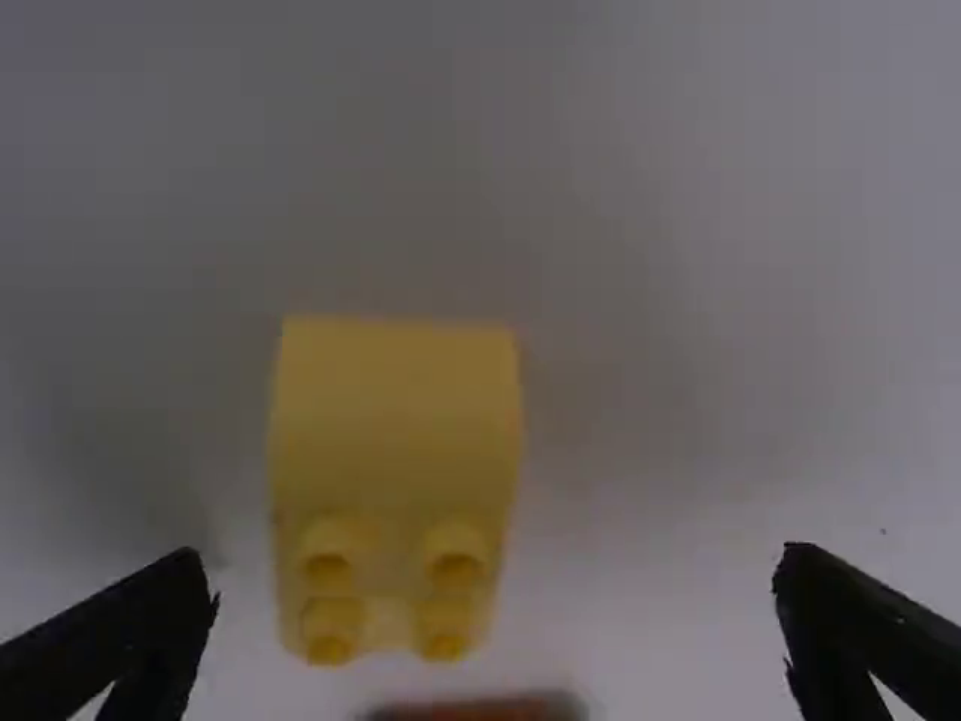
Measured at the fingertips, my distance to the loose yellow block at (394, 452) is 0.04 m.
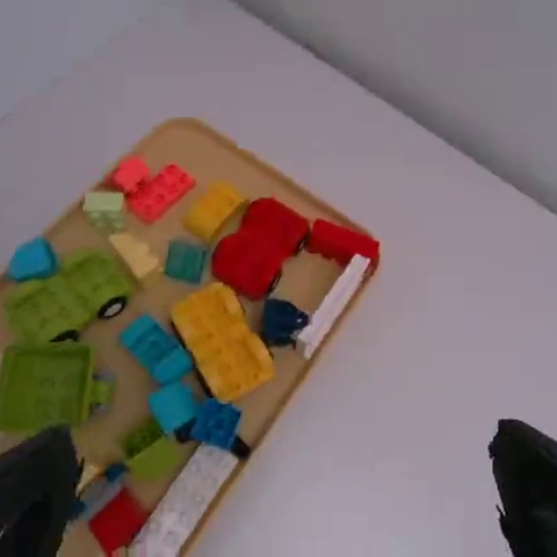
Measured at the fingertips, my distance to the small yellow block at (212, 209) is 0.35 m.
